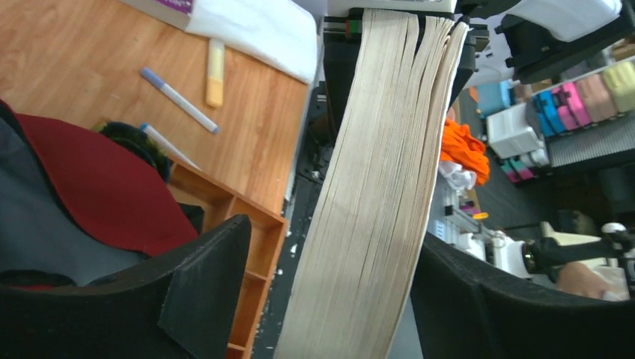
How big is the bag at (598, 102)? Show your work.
True size ≈ 47.5 cm
Edge pixels: (586, 78), (606, 118)
Size in the image = √((606 - 586)² + (118 - 78)²) = 45 px
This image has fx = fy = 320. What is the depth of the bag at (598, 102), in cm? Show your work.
Distance from the camera = focal length · true size / size in the image = 320 · 47.5 / 45 = 337.8 cm
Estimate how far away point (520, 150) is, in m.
3.557
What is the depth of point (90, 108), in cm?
37.5
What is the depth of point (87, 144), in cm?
28.1
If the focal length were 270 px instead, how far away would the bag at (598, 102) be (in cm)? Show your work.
Distance from the camera = focal length · true size / size in the image = 270 · 47.5 / 45 = 285.0 cm
